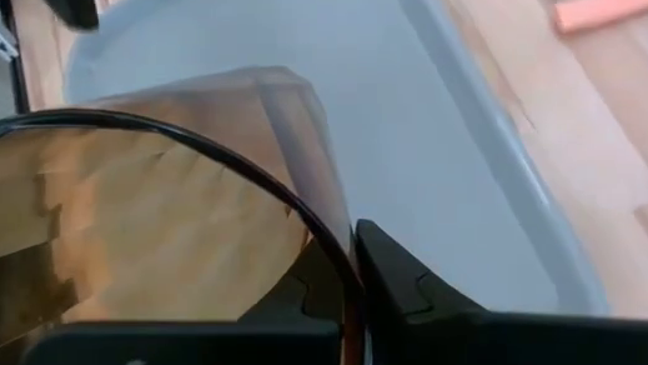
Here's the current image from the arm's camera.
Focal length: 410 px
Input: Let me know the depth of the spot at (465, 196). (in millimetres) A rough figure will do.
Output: 292
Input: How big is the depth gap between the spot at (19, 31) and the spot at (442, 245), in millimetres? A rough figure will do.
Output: 208
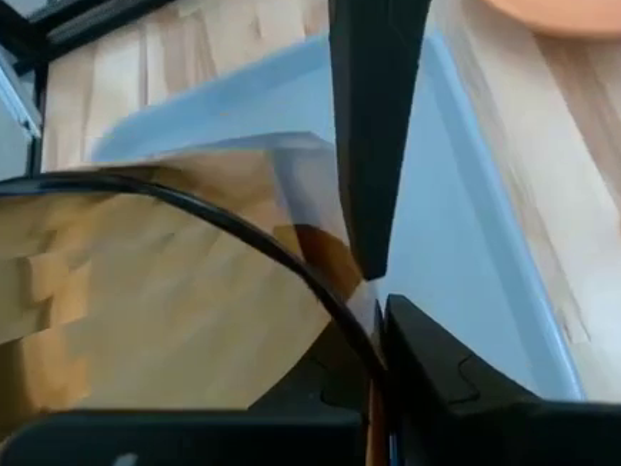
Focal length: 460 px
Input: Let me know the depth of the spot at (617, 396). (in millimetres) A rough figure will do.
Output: 258
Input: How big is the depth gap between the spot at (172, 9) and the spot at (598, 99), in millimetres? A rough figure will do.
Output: 249
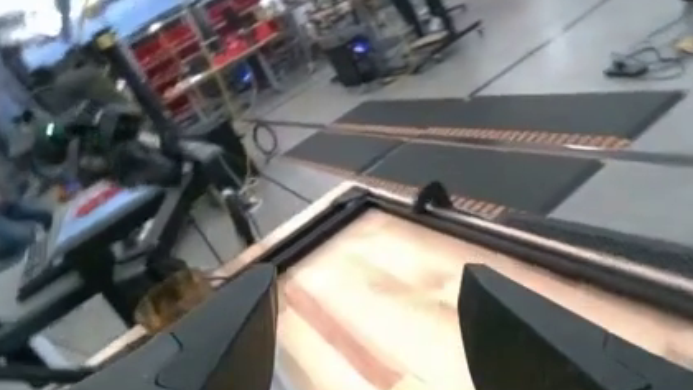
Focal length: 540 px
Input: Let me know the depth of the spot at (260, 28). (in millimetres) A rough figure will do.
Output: 5423
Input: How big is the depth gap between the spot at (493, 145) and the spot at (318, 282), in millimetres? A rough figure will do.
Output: 2165
